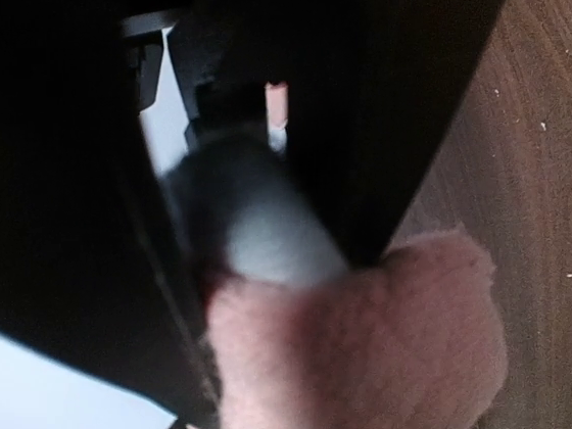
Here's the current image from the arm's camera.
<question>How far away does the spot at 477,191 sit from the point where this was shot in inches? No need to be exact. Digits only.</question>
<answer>11</answer>
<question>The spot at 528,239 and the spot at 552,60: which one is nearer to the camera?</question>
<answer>spot at 552,60</answer>
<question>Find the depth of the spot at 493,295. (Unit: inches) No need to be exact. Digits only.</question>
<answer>12</answer>
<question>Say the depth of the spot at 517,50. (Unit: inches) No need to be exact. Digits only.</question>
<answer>8</answer>
